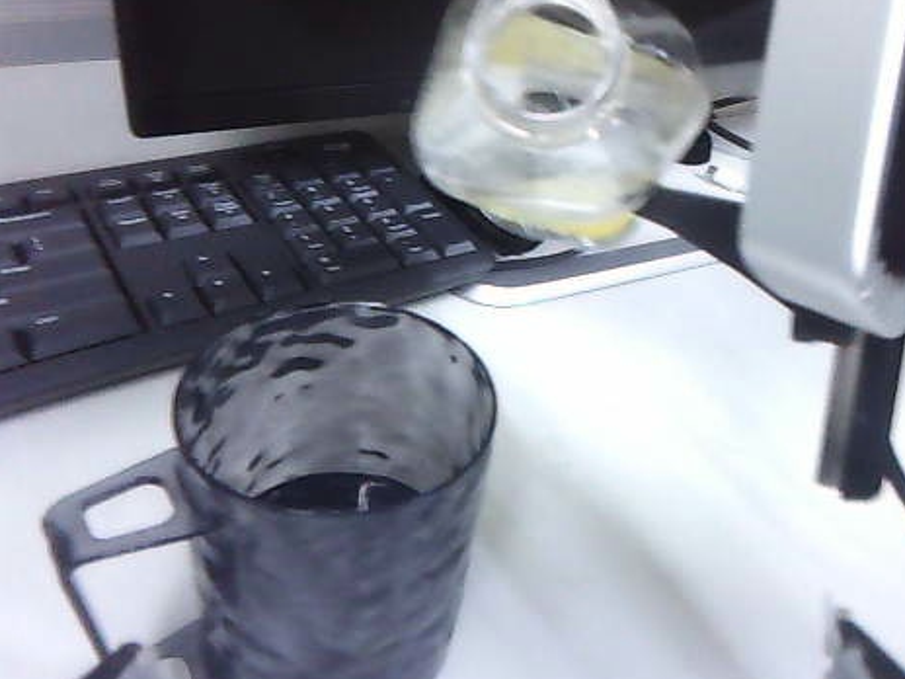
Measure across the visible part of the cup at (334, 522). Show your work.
Actual span ≈ 8.5 cm
Edges: (110, 478), (469, 549)
Span in pixels = √((469 − 110)² + (549 − 478)²) = 366 px
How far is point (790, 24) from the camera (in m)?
0.14
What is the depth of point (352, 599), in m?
0.21
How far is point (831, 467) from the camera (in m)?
0.21
